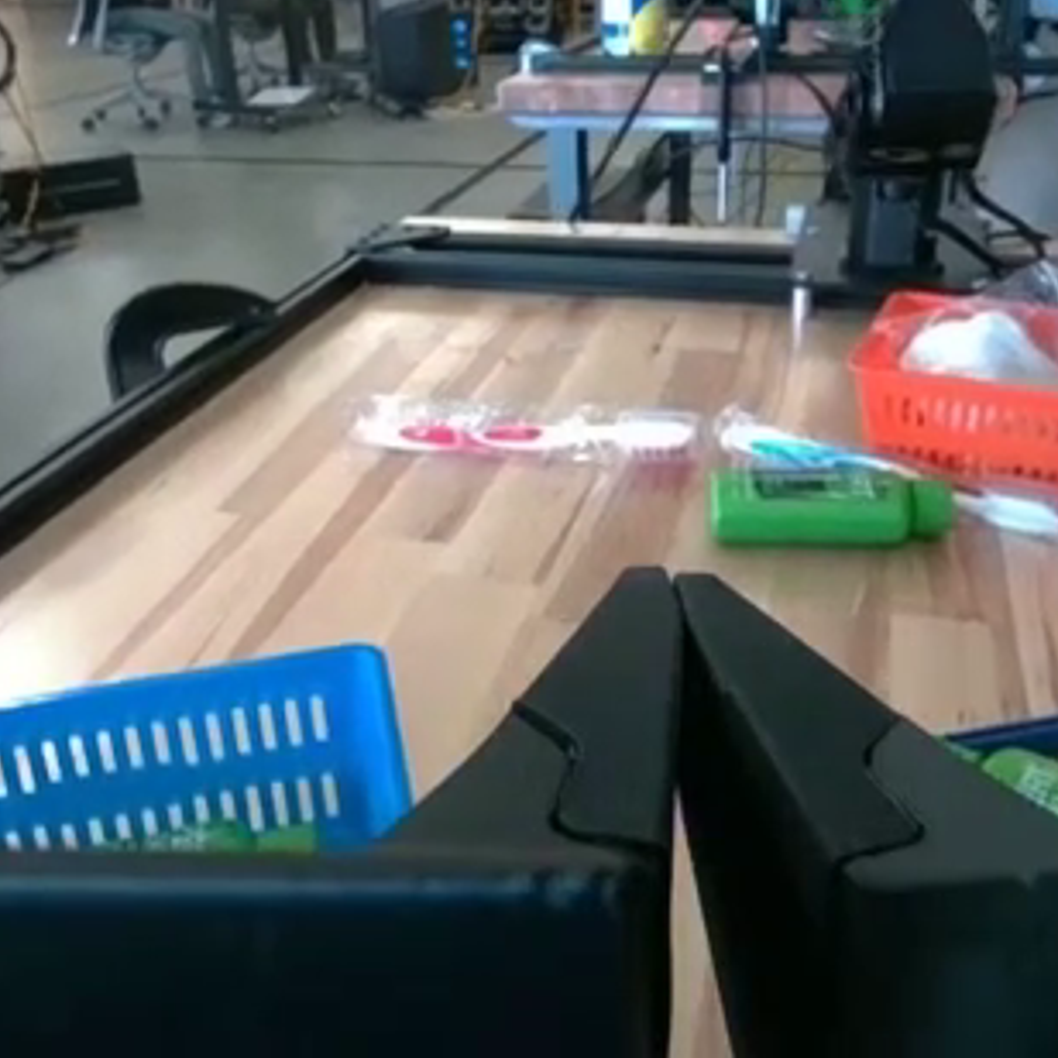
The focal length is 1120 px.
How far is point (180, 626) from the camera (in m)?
0.43
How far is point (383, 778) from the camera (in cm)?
29.3
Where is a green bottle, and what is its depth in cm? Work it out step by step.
Location: (778, 506)
Edges: (709, 506), (953, 506)
Apparent span = 953 − 709 = 244 px
Actual span ≈ 10.1 cm
Depth = focal length × actual span / apparent span = 1120 × 10.1 / 244 = 46.4 cm
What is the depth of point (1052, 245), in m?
0.79
